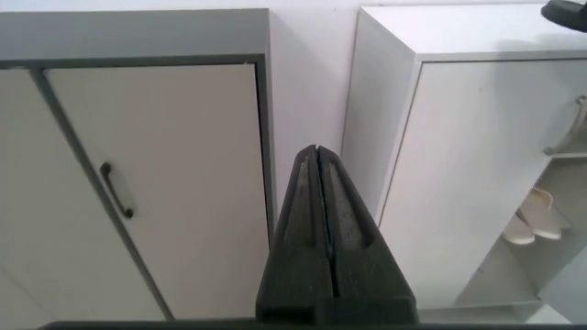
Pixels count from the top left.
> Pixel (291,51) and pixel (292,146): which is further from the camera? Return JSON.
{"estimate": "pixel (292,146)"}
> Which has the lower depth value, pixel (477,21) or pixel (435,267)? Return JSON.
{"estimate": "pixel (477,21)"}
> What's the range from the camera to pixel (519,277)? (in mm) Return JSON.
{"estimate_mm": 828}
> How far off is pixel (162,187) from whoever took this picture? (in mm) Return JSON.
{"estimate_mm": 469}
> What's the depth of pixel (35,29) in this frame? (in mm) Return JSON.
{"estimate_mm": 445}
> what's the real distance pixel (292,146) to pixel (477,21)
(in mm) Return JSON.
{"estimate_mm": 457}
